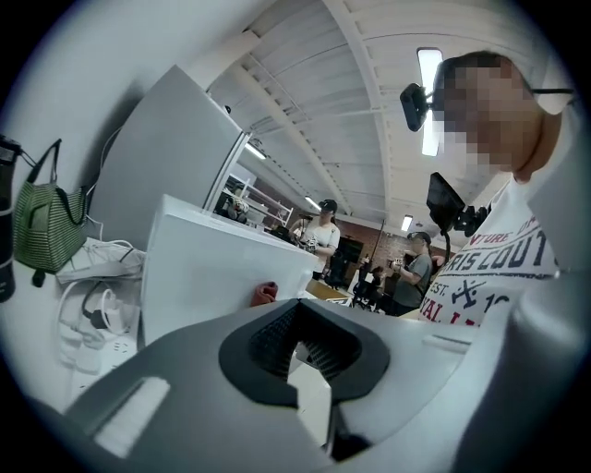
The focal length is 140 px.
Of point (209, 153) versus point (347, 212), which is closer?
point (209, 153)

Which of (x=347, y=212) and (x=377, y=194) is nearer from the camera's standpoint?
(x=377, y=194)

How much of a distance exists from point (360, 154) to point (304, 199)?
9.909 feet

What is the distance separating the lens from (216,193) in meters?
0.669

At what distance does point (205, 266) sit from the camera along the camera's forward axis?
0.200 metres

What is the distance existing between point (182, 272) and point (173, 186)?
0.547 m

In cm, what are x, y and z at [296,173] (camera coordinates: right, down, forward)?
(2.1, -186.4, 414.5)

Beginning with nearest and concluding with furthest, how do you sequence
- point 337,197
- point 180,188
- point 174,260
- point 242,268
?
point 174,260 → point 242,268 → point 180,188 → point 337,197

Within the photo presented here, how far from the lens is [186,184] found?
0.526 m

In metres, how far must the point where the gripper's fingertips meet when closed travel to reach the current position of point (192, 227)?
0.174

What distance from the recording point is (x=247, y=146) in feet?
8.572

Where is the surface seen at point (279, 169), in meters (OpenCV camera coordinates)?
(-0.538, -2.026, 4.204)

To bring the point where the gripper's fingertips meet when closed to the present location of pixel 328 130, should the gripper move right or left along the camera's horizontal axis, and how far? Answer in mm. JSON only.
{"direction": "right", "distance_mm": 542}

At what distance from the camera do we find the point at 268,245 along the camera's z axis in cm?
29.0

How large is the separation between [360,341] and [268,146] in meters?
3.955

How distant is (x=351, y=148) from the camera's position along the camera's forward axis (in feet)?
7.345

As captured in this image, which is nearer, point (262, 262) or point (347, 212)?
point (262, 262)

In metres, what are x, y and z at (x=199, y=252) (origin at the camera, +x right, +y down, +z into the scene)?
(-0.147, 0.030, 0.187)

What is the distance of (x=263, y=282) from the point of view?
0.315 meters

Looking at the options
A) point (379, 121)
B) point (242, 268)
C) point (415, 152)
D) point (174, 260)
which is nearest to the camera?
point (174, 260)

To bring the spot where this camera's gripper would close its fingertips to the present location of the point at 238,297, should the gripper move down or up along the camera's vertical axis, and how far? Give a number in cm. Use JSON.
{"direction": "down", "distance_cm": 8.5}

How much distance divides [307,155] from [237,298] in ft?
9.925

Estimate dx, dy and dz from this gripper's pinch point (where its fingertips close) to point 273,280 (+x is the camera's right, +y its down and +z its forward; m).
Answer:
(-0.064, 0.067, 0.228)

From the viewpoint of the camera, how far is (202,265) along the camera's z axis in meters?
0.196

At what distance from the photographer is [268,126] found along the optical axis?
2.422 meters

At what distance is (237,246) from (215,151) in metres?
0.637

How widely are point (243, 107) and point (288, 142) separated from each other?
3.923 ft
